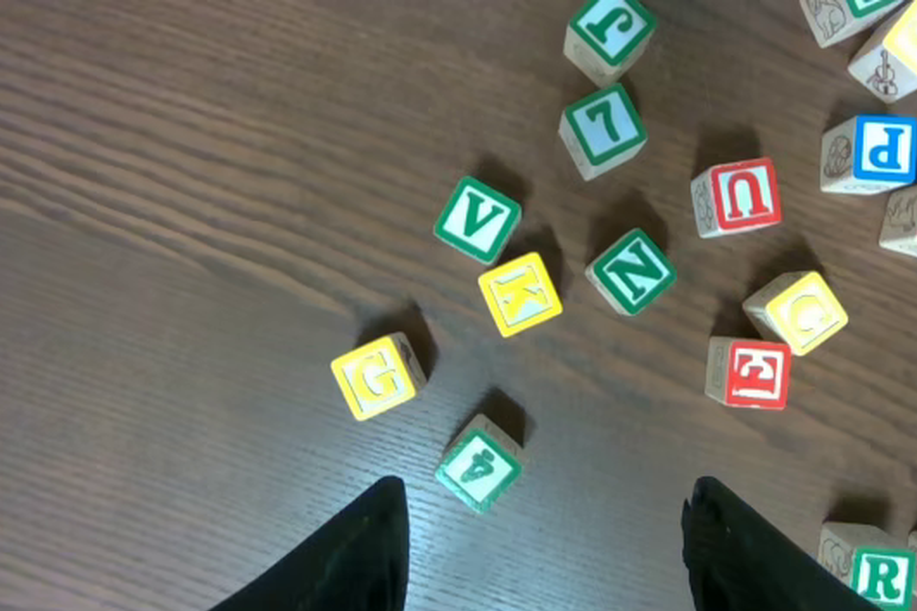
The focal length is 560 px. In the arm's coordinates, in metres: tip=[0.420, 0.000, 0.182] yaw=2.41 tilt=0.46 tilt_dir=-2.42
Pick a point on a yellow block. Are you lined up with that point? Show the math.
Yellow block: pixel (517, 287)
Spot straight below the gripper: (518, 380)
Offset right in the picture ~ -0.002 m
Offset up in the picture ~ 0.045 m
Picture right, in the arm's axes = (cos(yaw), sin(yaw)) = (cos(2.41), sin(2.41)) = (-0.744, 0.668)
Picture up, in the arm's axes = (-sin(yaw), cos(yaw)) = (-0.668, -0.744)
Move = offset right * picture right + offset up * picture up = -0.002 * (-0.744, 0.668) + 0.045 * (-0.668, -0.744) = (-0.029, -0.035) m
New position = tip + move = (0.420, 0.000) + (-0.029, -0.035) = (0.391, -0.035) m
Distance to move = sqrt((-0.029)**2 + (-0.035)**2) = 0.045 m
Lined up (within 0.02 m)? 0.045 >= 0.02, so no
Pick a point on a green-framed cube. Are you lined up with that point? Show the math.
Green-framed cube: pixel (479, 218)
Spot straight below the gripper: (518, 380)
Offset right in the picture ~ -0.019 m
Offset up in the picture ~ 0.075 m
Picture right, in the arm's axes = (cos(yaw), sin(yaw)) = (cos(2.41), sin(2.41)) = (-0.744, 0.668)
Picture up, in the arm's axes = (-sin(yaw), cos(yaw)) = (-0.668, -0.744)
Move = offset right * picture right + offset up * picture up = -0.019 * (-0.744, 0.668) + 0.075 * (-0.668, -0.744) = (-0.036, -0.068) m
New position = tip + move = (0.420, 0.000) + (-0.036, -0.068) = (0.384, -0.068) m
Distance to move = sqrt((-0.036)**2 + (-0.068)**2) = 0.077 m
Lined up (within 0.02 m)? 0.077 >= 0.02, so no
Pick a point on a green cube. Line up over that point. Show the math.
Green cube: pixel (601, 130)
Spot straight below the gripper: (518, 380)
Offset right in the picture ~ 0.035 m
Offset up in the picture ~ 0.116 m
Picture right, in the arm's axes = (cos(yaw), sin(yaw)) = (cos(2.41), sin(2.41)) = (-0.744, 0.668)
Picture up, in the arm's axes = (-sin(yaw), cos(yaw)) = (-0.668, -0.744)
Move = offset right * picture right + offset up * picture up = 0.035 * (-0.744, 0.668) + 0.116 * (-0.668, -0.744) = (-0.104, -0.063) m
New position = tip + move = (0.420, 0.000) + (-0.104, -0.063) = (0.316, -0.063) m
Distance to move = sqrt((-0.104)**2 + (-0.063)**2) = 0.122 m
Lined up before the move (within 0.02 m)? 0.122 >= 0.02, so no
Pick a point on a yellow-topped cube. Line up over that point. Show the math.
Yellow-topped cube: pixel (379, 373)
Spot straight below the gripper: (518, 380)
Offset right in the picture ~ -0.063 m
Offset up in the picture ~ 0.006 m
Picture right, in the arm's axes = (cos(yaw), sin(yaw)) = (cos(2.41), sin(2.41)) = (-0.744, 0.668)
Picture up, in the arm's axes = (-sin(yaw), cos(yaw)) = (-0.668, -0.744)
Move = offset right * picture right + offset up * picture up = -0.063 * (-0.744, 0.668) + 0.006 * (-0.668, -0.744) = (0.043, -0.047) m
New position = tip + move = (0.420, 0.000) + (0.043, -0.047) = (0.463, -0.047) m
Distance to move = sqrt(0.043**2 + (-0.047)**2) = 0.064 m
Lined up before the move (within 0.02 m)? 0.064 >= 0.02, so no
